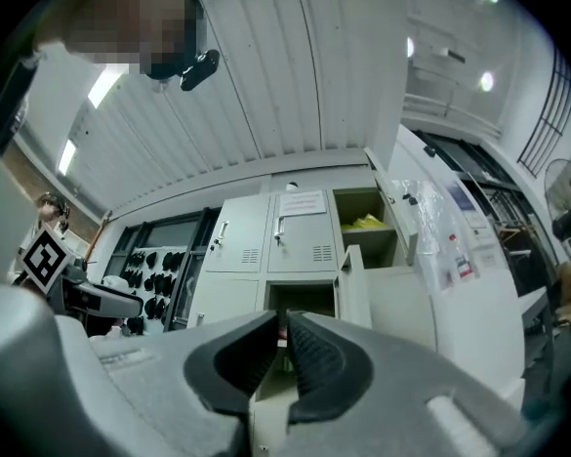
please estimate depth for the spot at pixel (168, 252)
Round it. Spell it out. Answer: six feet
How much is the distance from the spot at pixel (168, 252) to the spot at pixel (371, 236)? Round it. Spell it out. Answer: eight feet
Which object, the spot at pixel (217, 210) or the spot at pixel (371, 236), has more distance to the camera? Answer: the spot at pixel (217, 210)
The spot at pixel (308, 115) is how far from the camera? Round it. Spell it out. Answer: four feet
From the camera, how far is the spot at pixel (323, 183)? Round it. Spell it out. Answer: five feet
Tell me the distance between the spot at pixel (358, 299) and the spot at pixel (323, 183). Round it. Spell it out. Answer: five feet
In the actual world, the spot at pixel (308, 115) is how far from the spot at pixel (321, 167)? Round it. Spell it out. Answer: two feet
